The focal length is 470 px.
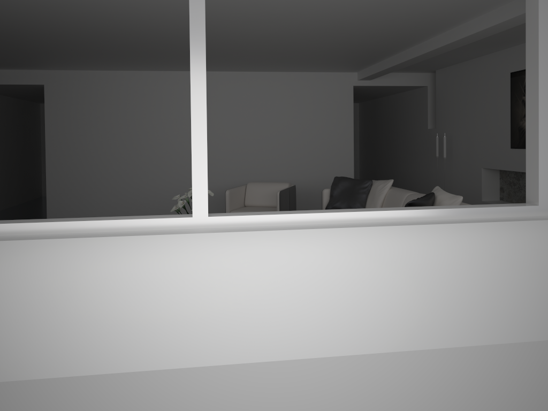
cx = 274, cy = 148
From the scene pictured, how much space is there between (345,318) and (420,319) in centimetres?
49

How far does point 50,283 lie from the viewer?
8.66 feet

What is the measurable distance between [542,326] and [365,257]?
1293 mm

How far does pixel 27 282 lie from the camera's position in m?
2.62

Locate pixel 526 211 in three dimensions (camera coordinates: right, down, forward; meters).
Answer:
(1.44, 0.35, 2.68)

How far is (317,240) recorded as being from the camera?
9.32 feet

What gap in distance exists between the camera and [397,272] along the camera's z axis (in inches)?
115

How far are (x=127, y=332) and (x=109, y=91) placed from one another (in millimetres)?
5821

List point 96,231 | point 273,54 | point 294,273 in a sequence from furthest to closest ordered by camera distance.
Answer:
1. point 273,54
2. point 294,273
3. point 96,231

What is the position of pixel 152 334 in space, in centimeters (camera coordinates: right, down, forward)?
(-70, 107, 272)

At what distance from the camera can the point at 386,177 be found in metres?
10.7

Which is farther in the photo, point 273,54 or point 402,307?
point 273,54

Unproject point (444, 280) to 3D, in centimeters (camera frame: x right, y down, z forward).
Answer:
(107, 82, 296)

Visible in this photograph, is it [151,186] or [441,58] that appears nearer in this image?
[441,58]

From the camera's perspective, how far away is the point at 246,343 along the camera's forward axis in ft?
9.17

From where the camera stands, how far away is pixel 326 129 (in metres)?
8.33

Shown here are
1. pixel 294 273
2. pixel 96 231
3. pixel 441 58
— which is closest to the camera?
pixel 96 231

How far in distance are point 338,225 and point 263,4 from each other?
235cm

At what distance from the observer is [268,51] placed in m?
6.26

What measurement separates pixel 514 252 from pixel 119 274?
2.45m

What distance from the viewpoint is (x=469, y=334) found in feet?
9.80

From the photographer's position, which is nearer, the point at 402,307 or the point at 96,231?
the point at 96,231

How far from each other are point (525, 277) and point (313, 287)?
1.39 meters
